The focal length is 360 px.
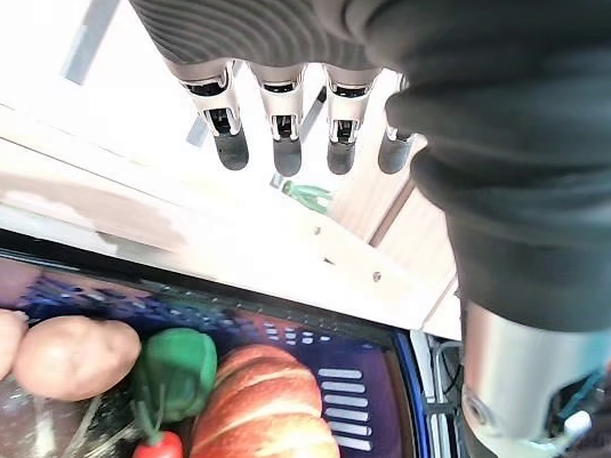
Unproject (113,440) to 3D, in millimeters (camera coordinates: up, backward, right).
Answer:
(-180, -302, -163)

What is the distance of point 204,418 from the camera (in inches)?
12.68

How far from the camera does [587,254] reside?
47 mm

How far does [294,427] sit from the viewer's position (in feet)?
1.03

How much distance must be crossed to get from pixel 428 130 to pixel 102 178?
13.5 centimetres

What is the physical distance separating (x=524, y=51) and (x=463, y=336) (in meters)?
0.05

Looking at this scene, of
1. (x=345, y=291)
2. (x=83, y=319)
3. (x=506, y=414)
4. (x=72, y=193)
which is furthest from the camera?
(x=83, y=319)

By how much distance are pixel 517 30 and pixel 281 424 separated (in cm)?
33.9

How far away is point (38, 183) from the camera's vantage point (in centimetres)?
12.1

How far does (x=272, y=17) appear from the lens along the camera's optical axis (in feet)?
0.24

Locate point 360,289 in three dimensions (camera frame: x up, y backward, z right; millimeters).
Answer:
(-41, -236, 37)

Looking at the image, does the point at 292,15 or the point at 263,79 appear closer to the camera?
the point at 292,15

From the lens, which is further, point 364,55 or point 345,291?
point 345,291

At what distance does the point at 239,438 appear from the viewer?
0.30 metres

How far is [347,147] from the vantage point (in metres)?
0.18

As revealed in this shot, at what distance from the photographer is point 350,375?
40.0 centimetres

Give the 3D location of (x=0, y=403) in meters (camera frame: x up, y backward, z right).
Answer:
(-0.130, -0.266, -0.226)

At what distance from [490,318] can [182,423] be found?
1.122 feet

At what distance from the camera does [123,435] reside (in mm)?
306

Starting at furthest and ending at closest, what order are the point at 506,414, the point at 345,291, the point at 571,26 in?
the point at 345,291
the point at 506,414
the point at 571,26

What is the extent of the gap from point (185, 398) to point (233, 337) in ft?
0.23

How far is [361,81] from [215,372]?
12.00 inches
